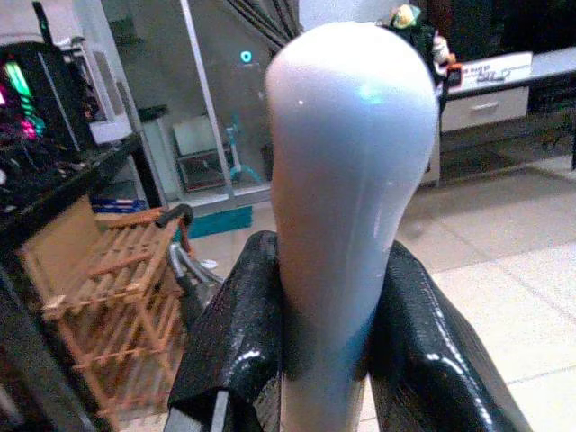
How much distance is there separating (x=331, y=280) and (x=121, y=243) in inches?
46.30

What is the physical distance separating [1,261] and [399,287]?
0.942m

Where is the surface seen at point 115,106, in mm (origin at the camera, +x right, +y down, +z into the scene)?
(-760, -475, 1582)

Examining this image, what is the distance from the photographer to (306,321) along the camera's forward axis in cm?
6.7

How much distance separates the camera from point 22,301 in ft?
2.601

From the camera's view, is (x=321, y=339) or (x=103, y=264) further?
(x=103, y=264)

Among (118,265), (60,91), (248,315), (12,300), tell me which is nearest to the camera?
(248,315)

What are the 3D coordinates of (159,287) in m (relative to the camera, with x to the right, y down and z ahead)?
(-0.400, 0.218, 1.117)

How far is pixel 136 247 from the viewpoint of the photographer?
1065 millimetres

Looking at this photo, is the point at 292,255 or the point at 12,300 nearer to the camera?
the point at 292,255

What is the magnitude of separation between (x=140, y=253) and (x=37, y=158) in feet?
1.620

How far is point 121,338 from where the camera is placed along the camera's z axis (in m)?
1.007

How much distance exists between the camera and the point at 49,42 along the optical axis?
1187mm

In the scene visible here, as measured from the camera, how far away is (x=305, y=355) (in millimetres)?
72

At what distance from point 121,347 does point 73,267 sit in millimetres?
280

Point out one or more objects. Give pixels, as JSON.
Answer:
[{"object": "white broom handle", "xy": [346, 181]}]

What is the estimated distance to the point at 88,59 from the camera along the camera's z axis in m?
1.441

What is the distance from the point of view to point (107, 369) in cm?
104.1
